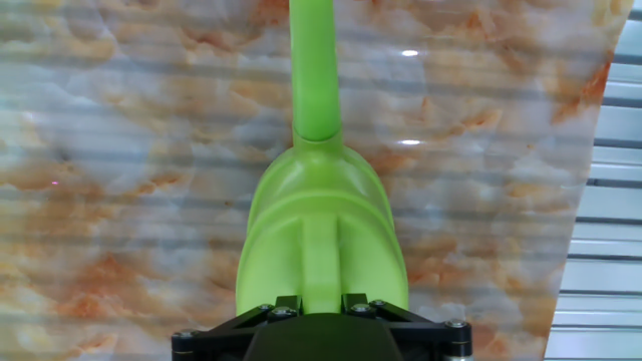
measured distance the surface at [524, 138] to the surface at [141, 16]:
36.5 cm
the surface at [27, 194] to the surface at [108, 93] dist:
11.9 cm
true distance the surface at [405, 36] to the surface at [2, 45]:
34.7 cm
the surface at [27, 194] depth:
41.1 cm
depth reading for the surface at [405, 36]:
40.7 cm
